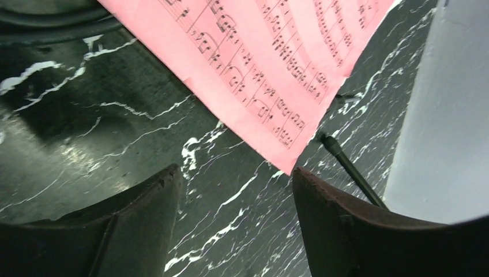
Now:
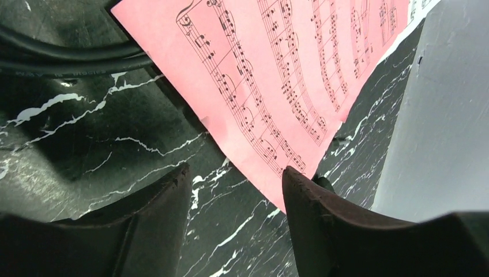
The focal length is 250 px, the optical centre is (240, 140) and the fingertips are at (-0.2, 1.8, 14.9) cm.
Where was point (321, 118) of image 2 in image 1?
[321, 74]
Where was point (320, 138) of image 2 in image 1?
[321, 95]
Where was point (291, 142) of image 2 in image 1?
[288, 101]
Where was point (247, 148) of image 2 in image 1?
[239, 109]
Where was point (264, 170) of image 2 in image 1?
[259, 130]
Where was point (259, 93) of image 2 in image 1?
[246, 51]
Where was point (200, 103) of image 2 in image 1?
[181, 64]
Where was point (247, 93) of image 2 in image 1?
[233, 51]
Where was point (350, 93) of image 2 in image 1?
[356, 46]
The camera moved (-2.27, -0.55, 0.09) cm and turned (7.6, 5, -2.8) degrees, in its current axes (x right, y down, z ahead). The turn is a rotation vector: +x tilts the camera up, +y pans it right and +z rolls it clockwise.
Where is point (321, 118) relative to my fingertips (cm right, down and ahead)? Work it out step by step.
In image 1: (321, 74)
Lens distortion: small
Without the rotation = (321, 74) rotated by (-7.6, -5, 2.8) degrees = (298, 113)
Parallax in x = 298 - 321 = -23 px
Pixels from centre = 298 - 240 = 58 px
Depth = (focal length · move right - pixels from centre · move ahead) / parallax = (250 · (-2.27) - 58 · 0.09) / (-23) = (-567.5 - 5.22) / (-23) = -572.72 / (-23) = 24.9 cm
Right of the camera = (x - centre x) · depth / focal length = (321 - 240) · 24.9 / 250 = 8.1 cm
Down from the camera = (y - centre y) · depth / focal length = (118 - 140) · 24.9 / 250 = -2.2 cm
Offset = (right, down, depth) - fingertips = (8.1, -2.2, 24.9) - (-0.2, 1.8, 14.9) = (8.3, -4.0, 10.0) cm
Would closing now pinch that exact spot? no
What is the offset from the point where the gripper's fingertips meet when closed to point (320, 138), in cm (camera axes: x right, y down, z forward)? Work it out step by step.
In image 1: (321, 95)
Lens distortion: small
Without the rotation = (321, 95) rotated by (-7.6, -5, 2.8) degrees = (298, 133)
Parallax in x = 298 - 320 = -22 px
Pixels from centre = 298 - 240 = 58 px
Depth = (focal length · move right - pixels from centre · move ahead) / parallax = (250 · (-2.27) - 58 · 0.09) / (-22) = (-567.5 - 5.22) / (-22) = -572.72 / (-22) = 26.0 cm
Right of the camera = (x - centre x) · depth / focal length = (320 - 240) · 26.0 / 250 = 8.3 cm
Down from the camera = (y - centre y) · depth / focal length = (138 - 140) · 26.0 / 250 = -0.2 cm
Offset = (right, down, depth) - fingertips = (8.3, -0.2, 26.0) - (-0.2, 1.8, 14.9) = (8.5, -2.0, 11.1) cm
Would closing now pinch that exact spot? no
